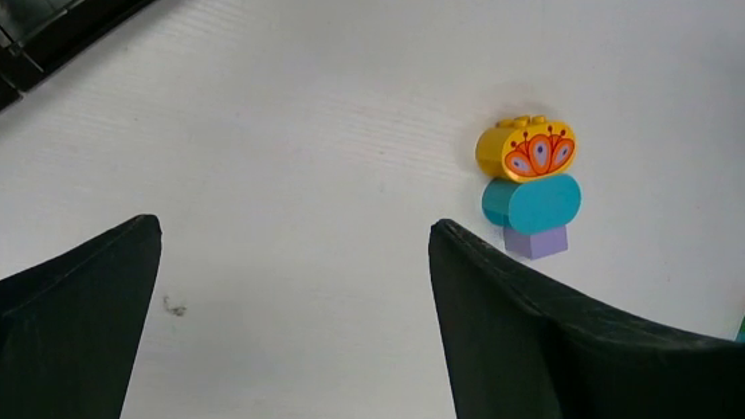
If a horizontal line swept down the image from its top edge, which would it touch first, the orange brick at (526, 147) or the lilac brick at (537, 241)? The orange brick
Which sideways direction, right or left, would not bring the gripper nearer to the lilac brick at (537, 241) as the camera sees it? Left
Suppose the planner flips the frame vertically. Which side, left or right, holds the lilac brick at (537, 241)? Right
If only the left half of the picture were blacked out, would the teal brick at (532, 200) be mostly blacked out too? No
